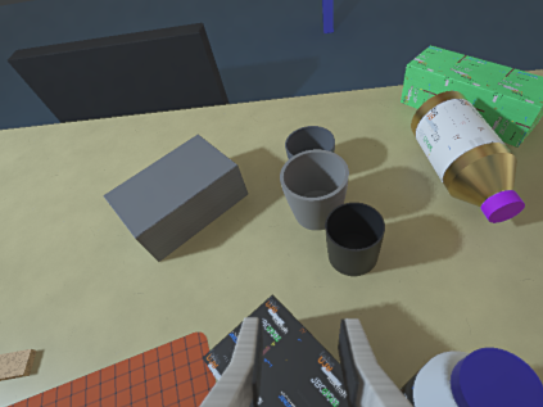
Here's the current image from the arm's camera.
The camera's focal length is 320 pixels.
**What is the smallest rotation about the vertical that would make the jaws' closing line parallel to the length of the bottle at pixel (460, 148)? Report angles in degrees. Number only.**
81

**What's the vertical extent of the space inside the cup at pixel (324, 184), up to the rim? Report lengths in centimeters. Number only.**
5.1

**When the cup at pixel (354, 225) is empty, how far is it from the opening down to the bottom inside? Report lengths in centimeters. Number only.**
4.8

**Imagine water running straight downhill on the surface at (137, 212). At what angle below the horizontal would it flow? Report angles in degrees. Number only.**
0

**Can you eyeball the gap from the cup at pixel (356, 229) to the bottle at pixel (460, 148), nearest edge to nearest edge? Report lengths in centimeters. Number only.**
8.4

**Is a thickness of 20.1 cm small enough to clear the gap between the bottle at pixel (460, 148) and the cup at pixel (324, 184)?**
no

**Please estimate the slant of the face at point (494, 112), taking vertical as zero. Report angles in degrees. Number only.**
0

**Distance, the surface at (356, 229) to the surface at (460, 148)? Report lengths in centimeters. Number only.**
12.1

